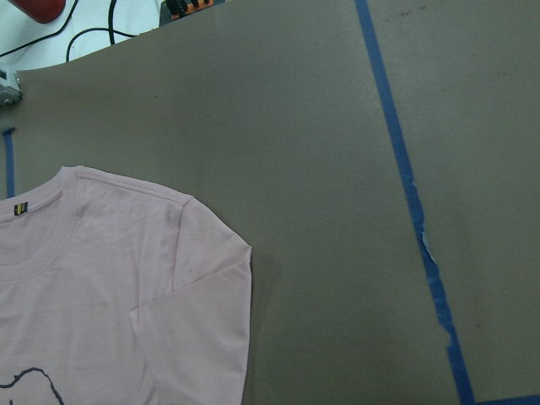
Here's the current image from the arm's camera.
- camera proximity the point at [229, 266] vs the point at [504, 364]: The point at [504, 364]
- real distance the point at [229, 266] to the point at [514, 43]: 302 millimeters
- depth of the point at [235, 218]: 354 millimeters
